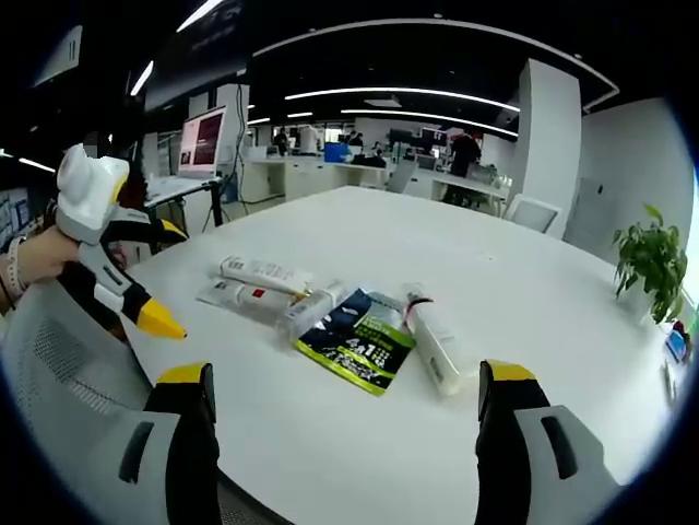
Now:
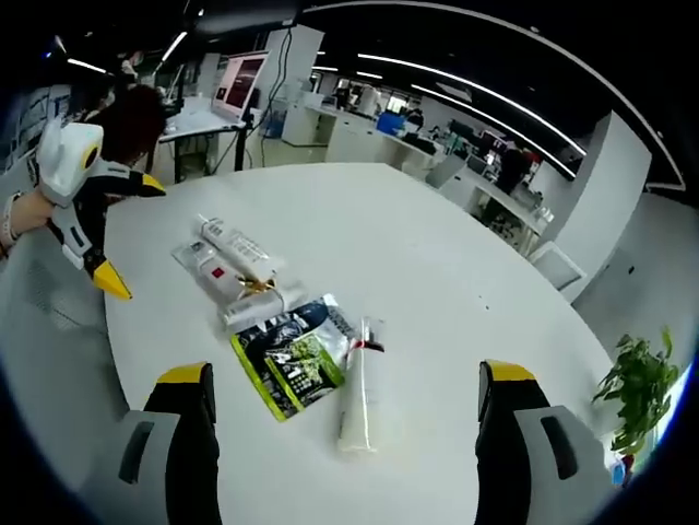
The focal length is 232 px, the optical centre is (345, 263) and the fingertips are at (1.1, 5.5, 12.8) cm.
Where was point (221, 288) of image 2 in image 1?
[267, 304]
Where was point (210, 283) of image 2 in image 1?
[253, 306]
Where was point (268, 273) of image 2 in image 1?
[302, 285]
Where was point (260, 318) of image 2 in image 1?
[317, 317]
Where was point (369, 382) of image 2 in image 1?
[436, 326]
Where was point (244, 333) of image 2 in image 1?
[306, 335]
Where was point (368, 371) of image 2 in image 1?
[430, 319]
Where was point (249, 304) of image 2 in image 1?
[304, 306]
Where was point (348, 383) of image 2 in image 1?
[420, 338]
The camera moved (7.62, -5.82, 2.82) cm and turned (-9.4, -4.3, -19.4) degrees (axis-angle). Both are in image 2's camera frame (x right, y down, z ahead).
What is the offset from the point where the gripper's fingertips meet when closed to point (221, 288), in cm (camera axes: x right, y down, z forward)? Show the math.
Match in image 1: (267, 304)
Lens distortion: too large to triangulate
Depth by eye ≈ 26.2 cm
Right of the camera ≈ -15.7 cm
Down from the camera ≈ 3.1 cm
From the fingertips = (right, down, depth) - fingertips = (-15.7, 3.1, 26.2) - (1.1, 5.5, 12.8) = (-16.8, -2.4, 13.4) cm
If I closed now, would that point be between the fingertips? no
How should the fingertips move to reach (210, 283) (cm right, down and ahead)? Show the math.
Match in image 1: (253, 306)
Lens distortion: too large to triangulate
Depth by eye ≈ 26.9 cm
Right of the camera ≈ -17.9 cm
Down from the camera ≈ 2.7 cm
From the fingertips = (right, down, depth) - fingertips = (-17.9, 2.7, 26.9) - (1.1, 5.5, 12.8) = (-19.0, -2.8, 14.1) cm
If I closed now, would that point be between the fingertips? no
